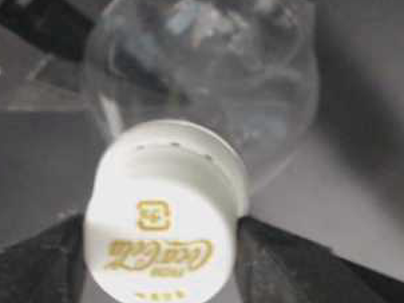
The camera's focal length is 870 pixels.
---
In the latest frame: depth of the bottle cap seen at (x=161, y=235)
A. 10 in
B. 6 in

B

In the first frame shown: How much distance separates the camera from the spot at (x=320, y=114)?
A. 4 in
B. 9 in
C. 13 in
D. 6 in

C

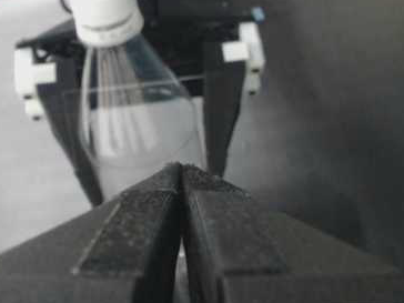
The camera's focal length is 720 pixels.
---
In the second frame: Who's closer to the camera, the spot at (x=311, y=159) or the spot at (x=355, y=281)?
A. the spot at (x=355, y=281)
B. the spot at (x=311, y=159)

A

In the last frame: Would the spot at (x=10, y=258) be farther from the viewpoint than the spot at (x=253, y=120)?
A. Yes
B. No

B

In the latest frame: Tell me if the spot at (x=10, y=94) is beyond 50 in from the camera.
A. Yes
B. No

B

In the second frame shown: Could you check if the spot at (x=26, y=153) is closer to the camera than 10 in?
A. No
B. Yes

A

